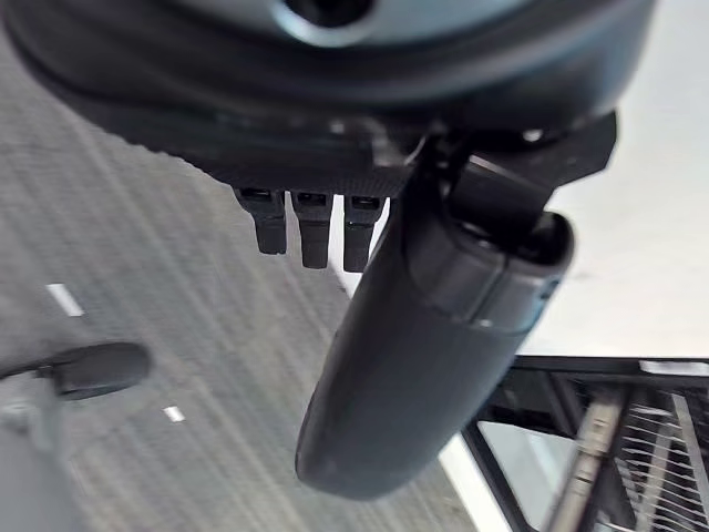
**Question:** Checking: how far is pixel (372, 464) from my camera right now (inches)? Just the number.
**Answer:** 3.0

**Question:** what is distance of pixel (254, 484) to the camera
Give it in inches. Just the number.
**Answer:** 24.2

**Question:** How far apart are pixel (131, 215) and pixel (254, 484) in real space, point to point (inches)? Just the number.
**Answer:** 20.3

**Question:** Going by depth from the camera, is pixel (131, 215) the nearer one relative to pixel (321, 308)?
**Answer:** Yes

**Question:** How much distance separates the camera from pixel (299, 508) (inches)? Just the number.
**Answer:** 25.7

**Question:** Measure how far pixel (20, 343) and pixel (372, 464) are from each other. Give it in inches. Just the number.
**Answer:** 24.1

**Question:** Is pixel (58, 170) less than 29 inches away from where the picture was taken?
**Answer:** Yes

